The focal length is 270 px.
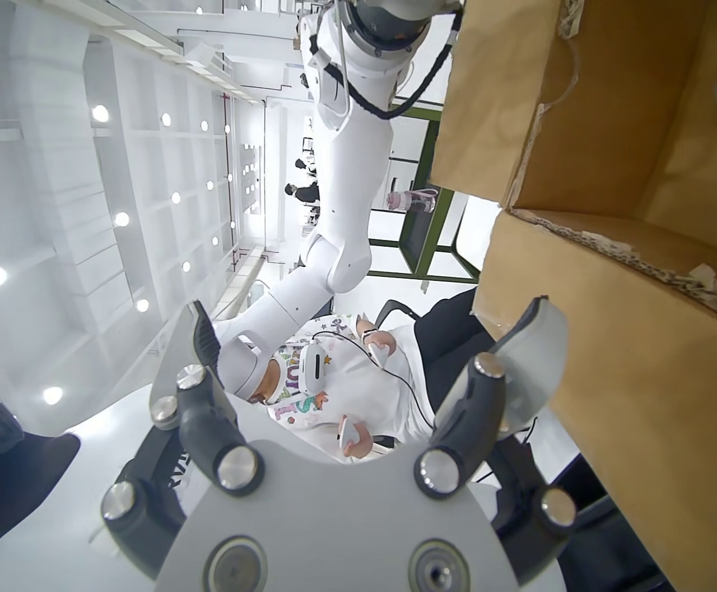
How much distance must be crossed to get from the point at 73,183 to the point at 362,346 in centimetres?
496.3

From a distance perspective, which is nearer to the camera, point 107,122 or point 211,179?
point 107,122

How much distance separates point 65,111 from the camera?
3249mm

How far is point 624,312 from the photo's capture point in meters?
0.14

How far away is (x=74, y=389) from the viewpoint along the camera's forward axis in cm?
359.9

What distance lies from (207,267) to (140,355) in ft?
8.04

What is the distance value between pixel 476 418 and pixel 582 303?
0.518ft

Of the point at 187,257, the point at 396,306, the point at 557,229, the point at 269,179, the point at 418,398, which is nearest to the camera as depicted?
the point at 557,229

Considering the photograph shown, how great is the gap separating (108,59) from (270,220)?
4.19 meters

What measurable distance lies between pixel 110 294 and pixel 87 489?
5.45 m

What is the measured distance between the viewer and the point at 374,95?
0.755 ft

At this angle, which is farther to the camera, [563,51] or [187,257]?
[187,257]

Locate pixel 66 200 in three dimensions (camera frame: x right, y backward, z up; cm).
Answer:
(-389.6, -344.1, 113.6)

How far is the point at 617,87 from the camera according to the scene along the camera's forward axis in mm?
228

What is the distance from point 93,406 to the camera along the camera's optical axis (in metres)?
3.86

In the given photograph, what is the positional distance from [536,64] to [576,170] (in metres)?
0.11

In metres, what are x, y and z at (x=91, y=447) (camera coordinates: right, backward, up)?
(-0.231, -0.221, -0.148)

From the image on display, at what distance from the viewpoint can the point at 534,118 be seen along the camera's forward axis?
0.22 m

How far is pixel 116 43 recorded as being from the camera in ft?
11.77

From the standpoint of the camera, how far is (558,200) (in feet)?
0.90

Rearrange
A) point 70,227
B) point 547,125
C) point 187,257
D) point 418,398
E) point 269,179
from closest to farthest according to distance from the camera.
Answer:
point 547,125
point 418,398
point 70,227
point 187,257
point 269,179

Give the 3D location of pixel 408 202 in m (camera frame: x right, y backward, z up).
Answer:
(0.253, -1.143, 0.349)

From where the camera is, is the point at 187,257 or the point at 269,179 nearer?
the point at 187,257
